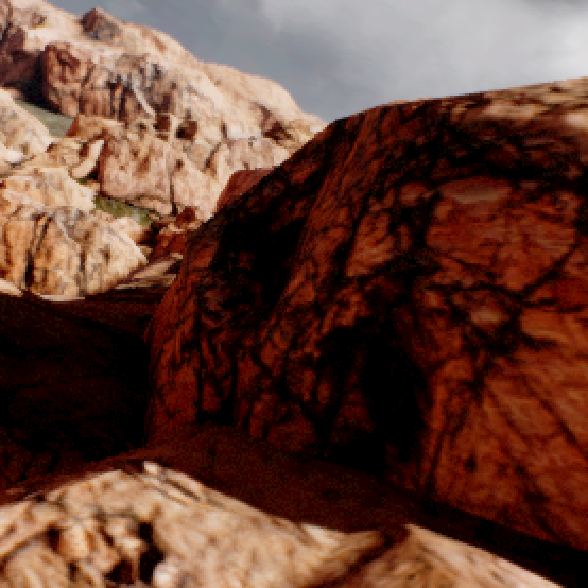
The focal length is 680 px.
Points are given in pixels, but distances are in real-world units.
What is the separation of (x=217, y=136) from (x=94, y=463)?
185 feet

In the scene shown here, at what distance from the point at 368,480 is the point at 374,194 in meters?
4.00

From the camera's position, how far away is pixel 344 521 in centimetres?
782

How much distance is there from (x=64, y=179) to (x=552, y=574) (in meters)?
51.0

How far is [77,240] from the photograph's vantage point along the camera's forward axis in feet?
145

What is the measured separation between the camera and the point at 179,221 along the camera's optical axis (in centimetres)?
5303

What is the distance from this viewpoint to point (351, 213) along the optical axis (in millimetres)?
10317

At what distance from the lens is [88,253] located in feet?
143

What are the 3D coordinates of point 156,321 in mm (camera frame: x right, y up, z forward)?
(-3745, -701, 17759)

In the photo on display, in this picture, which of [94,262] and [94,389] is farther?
[94,262]

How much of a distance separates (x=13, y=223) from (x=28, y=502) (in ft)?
131

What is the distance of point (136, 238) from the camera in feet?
174

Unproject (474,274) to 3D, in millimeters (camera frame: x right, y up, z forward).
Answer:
(2095, 264, 8687)

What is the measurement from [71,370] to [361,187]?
8.25 metres

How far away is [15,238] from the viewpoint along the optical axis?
4256 centimetres

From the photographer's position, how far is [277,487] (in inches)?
328

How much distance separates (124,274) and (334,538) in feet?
132

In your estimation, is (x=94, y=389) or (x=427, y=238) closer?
(x=427, y=238)

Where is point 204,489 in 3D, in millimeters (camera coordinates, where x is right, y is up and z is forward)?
(-1089, -2252, 7986)

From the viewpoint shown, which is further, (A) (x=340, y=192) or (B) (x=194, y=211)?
(B) (x=194, y=211)

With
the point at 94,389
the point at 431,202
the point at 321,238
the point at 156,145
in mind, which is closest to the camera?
the point at 431,202

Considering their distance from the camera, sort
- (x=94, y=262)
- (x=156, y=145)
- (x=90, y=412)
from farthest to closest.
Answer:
1. (x=156, y=145)
2. (x=94, y=262)
3. (x=90, y=412)

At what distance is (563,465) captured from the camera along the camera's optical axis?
25.7 ft
